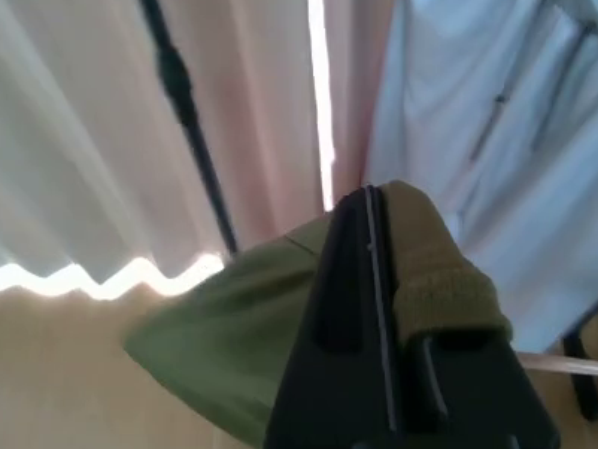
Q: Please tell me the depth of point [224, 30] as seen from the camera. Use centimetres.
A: 63.4 cm
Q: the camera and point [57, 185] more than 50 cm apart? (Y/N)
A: Y
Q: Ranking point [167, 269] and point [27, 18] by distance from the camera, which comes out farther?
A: Point [167, 269]
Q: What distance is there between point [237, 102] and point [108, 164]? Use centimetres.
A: 28.6 cm
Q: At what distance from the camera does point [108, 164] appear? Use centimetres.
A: 88.1 cm
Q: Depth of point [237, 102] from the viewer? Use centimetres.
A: 74.6 cm
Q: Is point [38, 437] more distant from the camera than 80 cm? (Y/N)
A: Y
